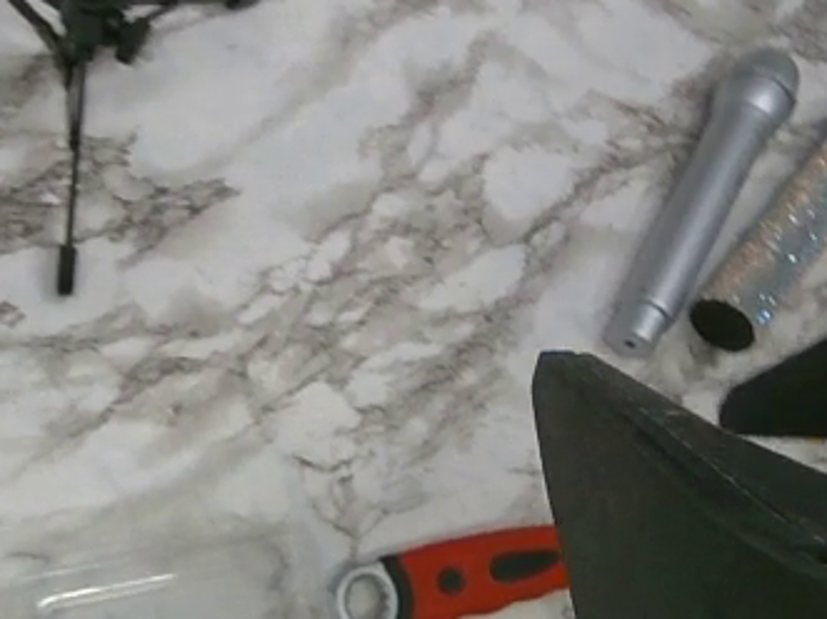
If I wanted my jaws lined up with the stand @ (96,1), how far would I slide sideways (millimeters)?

78 millimeters to the left.

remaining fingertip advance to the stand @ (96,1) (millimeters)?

264 millimeters.

